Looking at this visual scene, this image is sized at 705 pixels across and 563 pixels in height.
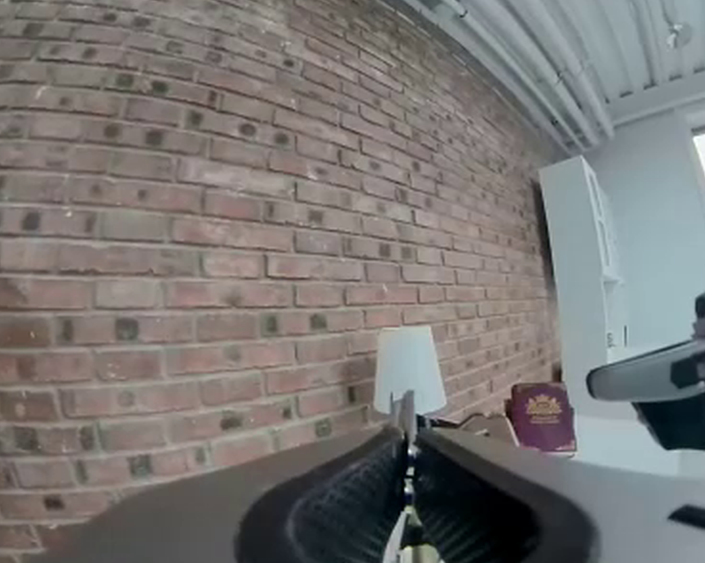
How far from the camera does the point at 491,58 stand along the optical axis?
4.237 ft

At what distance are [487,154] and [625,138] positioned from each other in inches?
74.18

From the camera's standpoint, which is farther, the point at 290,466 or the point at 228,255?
the point at 228,255

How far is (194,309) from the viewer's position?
508 millimetres

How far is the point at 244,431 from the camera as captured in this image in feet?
1.70

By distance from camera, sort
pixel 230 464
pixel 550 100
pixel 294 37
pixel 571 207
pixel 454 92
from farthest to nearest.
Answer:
pixel 550 100 > pixel 571 207 > pixel 454 92 > pixel 294 37 > pixel 230 464

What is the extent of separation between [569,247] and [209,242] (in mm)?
1549

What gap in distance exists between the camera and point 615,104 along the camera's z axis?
1.68 meters

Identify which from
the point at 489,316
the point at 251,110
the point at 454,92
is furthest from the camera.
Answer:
the point at 454,92

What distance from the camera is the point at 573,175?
119.3 centimetres

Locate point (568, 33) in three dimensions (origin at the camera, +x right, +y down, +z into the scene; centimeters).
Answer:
(134.1, -167.7, 121.3)

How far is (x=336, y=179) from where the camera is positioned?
70.6cm

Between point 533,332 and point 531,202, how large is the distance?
74.0 centimetres

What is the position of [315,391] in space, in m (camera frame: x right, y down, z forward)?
(-0.085, 0.237, 0.608)

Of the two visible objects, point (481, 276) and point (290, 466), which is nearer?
point (290, 466)

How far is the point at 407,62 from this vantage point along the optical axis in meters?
0.94

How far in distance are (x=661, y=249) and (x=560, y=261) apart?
1.30 m

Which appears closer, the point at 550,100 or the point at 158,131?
the point at 158,131

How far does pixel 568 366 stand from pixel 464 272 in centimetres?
89.3

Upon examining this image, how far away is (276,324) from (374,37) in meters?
1.02

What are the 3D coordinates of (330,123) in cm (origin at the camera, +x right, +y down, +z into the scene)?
(-6.8, -41.7, 71.5)

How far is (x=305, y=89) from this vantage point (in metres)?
0.68

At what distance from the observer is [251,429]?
52.6 centimetres
